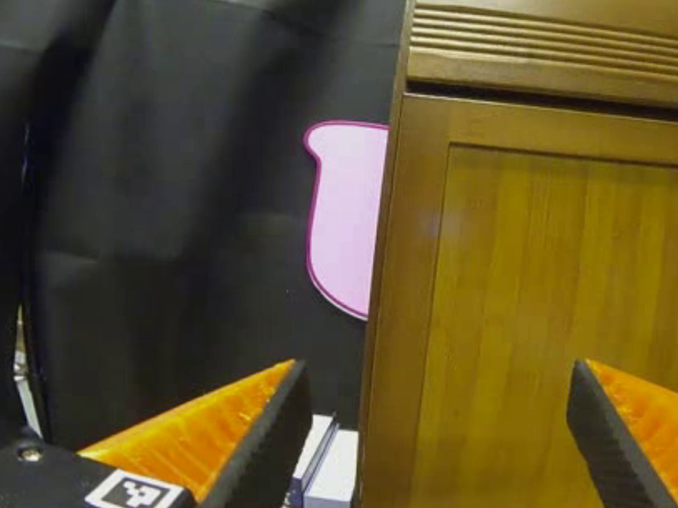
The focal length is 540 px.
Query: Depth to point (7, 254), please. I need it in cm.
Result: 48.9 cm
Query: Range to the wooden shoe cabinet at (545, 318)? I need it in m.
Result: 0.306 m
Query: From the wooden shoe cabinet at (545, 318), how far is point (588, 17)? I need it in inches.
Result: 8.6 in
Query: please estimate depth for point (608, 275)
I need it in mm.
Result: 297 mm
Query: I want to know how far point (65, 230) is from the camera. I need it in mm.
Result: 528 mm
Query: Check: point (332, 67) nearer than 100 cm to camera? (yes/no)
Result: Yes
